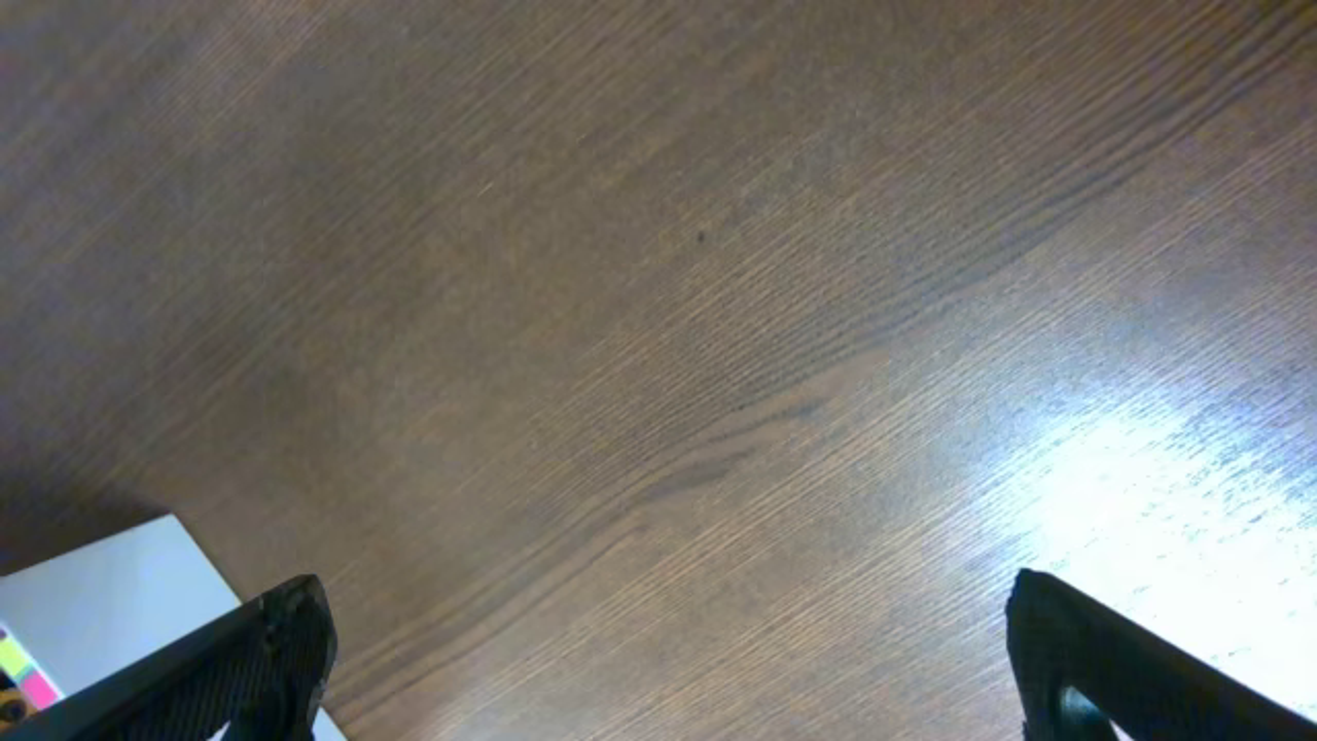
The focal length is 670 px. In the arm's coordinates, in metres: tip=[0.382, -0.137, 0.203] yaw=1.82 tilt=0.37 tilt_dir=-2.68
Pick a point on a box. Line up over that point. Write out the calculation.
Box: at (103, 600)
Going straight down, the gripper lands at: (693, 412)
Error right in the picture ≈ -0.244 m
Error up in the picture ≈ -0.075 m
Picture right, in the arm's axes = (cos(yaw), sin(yaw)) = (cos(1.82), sin(1.82)) = (-0.247, 0.969)
Picture up, in the arm's axes = (-sin(yaw), cos(yaw)) = (-0.969, -0.247)
Move = error right × picture right + error up × picture up = -0.244 × (-0.247, 0.969) + (-0.075) × (-0.969, -0.247) = (0.133, -0.218) m
New position = tip + move = (0.382, -0.137) + (0.133, -0.218) = (0.515, -0.355) m
Length of the move = √(0.133² + (-0.218)²) = 0.255 m
Lined up to begin with (within 0.02 m)? 0.255 ≥ 0.02, so no
